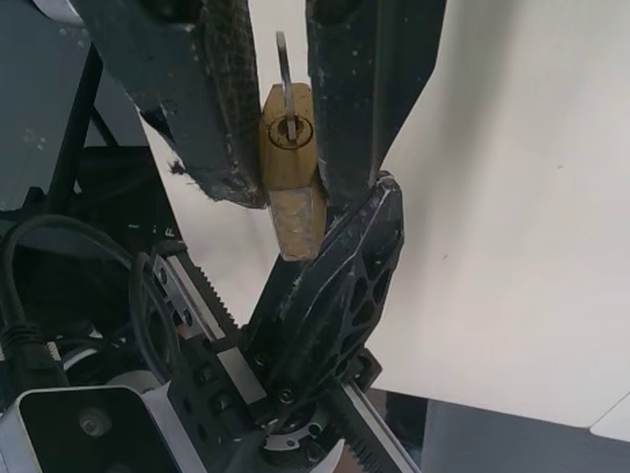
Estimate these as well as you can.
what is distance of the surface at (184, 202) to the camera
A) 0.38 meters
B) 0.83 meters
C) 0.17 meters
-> A
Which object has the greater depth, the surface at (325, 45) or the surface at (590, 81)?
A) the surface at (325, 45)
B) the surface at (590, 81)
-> B
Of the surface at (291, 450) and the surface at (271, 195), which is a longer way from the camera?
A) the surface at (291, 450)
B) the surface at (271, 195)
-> A
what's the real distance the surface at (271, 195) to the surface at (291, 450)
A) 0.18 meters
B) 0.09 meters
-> B
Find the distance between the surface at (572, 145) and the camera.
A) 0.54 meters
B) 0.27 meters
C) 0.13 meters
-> B
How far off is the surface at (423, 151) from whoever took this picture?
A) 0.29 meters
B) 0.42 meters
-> A
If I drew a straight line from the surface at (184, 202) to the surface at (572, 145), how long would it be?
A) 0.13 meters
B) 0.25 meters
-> B
